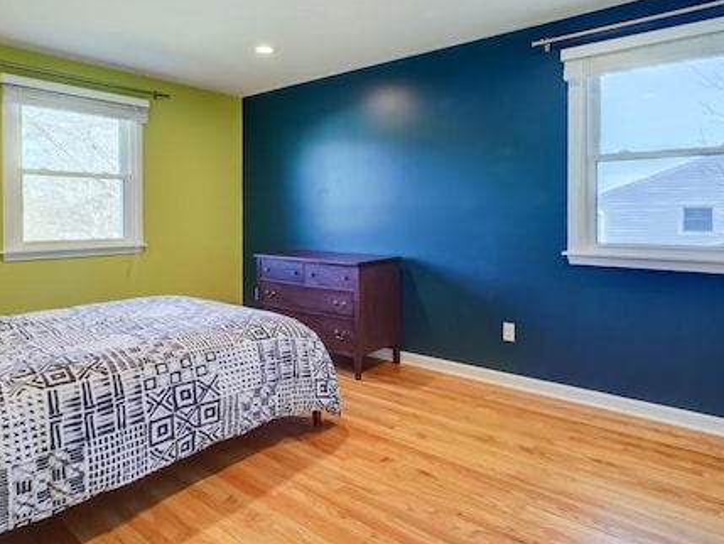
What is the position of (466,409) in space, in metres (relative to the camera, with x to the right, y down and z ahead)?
(0.60, 0.79, 3.03)

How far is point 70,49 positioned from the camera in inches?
128

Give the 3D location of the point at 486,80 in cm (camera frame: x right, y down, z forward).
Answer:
(82, -128, 334)

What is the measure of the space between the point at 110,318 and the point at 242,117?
2.90 metres

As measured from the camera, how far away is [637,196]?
2.93 m

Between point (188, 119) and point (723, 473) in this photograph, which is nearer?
point (723, 473)

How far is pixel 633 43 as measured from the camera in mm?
2770

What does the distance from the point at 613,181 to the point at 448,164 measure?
1050mm

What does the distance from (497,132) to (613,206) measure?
0.85 m

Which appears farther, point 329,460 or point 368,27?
point 368,27

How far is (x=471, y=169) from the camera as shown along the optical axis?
11.4ft

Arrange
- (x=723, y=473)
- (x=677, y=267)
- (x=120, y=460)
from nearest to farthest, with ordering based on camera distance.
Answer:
(x=120, y=460) < (x=723, y=473) < (x=677, y=267)

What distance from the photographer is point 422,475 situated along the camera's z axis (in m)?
2.27

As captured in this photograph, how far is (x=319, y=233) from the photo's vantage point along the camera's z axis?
171 inches

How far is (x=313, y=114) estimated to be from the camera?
4.26 meters

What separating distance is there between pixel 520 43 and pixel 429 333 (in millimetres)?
2056

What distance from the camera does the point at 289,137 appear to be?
4438 millimetres

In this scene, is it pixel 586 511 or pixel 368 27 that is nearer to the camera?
pixel 586 511

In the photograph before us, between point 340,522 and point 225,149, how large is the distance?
366 centimetres

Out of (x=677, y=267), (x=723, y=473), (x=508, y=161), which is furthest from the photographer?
(x=508, y=161)

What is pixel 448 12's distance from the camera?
2.87 metres

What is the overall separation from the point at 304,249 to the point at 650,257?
2621 millimetres

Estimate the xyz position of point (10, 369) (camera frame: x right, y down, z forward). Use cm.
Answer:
(-124, 34, 170)
